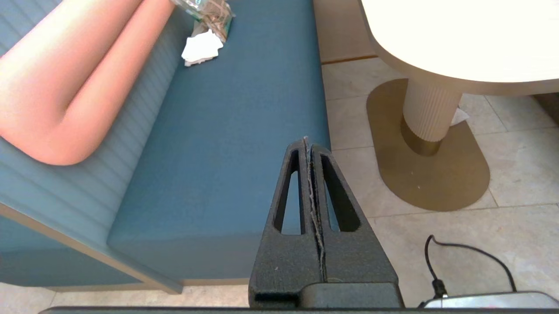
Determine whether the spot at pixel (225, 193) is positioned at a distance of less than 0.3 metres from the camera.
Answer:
no
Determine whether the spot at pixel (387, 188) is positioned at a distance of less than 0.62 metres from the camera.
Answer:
no
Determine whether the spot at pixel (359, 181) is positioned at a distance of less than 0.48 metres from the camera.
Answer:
no
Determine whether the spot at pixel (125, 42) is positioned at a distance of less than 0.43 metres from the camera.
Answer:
no
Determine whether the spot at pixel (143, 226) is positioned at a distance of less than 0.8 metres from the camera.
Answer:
yes
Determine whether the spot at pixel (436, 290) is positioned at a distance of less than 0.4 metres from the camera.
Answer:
no
